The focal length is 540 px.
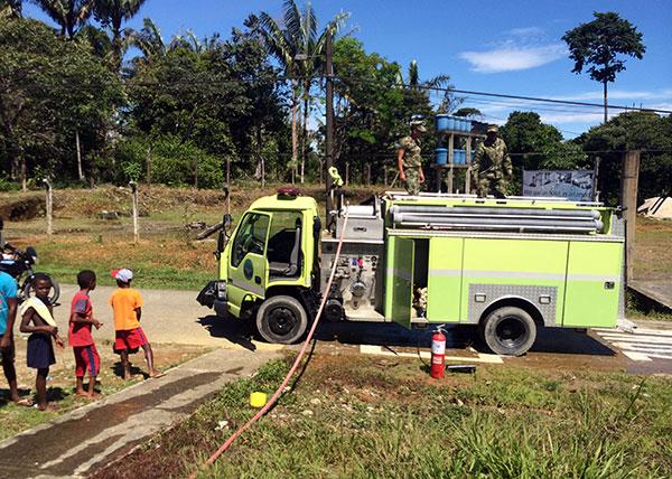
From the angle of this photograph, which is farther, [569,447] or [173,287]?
[173,287]

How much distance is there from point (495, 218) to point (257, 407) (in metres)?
4.76

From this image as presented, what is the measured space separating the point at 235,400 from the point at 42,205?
27.3m

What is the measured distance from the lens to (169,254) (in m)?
16.9

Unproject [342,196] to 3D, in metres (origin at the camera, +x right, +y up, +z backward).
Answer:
(0.11, 0.77, -9.70)

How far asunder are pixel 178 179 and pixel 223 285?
29.3 meters

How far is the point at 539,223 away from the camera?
27.8 ft

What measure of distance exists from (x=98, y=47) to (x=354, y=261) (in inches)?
1570

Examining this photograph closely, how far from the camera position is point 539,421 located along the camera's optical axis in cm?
562

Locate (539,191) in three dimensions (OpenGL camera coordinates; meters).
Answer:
(9.00, 2.11, -23.95)

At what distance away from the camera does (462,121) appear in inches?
490

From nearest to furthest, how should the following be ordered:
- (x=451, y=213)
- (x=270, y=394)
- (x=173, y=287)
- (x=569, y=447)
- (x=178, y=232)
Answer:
(x=569, y=447), (x=270, y=394), (x=451, y=213), (x=173, y=287), (x=178, y=232)

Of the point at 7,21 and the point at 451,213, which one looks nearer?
the point at 451,213

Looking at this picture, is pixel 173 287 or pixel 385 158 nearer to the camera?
pixel 173 287

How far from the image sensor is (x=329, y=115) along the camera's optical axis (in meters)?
16.2

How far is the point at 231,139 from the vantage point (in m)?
41.1

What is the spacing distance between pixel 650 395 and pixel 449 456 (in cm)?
405

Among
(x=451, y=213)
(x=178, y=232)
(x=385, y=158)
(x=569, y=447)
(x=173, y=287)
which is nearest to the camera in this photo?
(x=569, y=447)

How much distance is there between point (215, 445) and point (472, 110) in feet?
156

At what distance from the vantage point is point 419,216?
8.64 meters

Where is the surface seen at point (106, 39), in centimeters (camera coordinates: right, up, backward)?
(-1755, 1532, -4147)

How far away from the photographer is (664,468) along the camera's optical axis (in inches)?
187

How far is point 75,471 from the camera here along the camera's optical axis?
4523 millimetres
